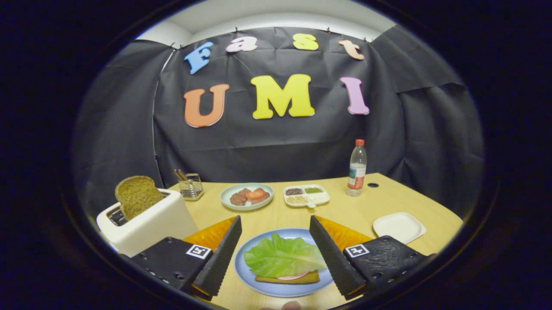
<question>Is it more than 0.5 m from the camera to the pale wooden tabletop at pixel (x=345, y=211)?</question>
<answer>no</answer>
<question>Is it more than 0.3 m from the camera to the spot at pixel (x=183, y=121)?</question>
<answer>yes</answer>
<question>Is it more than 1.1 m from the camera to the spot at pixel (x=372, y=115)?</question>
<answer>no</answer>
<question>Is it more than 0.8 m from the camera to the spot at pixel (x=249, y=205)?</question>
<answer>no</answer>
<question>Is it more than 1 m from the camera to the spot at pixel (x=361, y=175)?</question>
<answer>no</answer>
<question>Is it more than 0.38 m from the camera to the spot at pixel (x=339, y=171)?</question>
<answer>yes</answer>
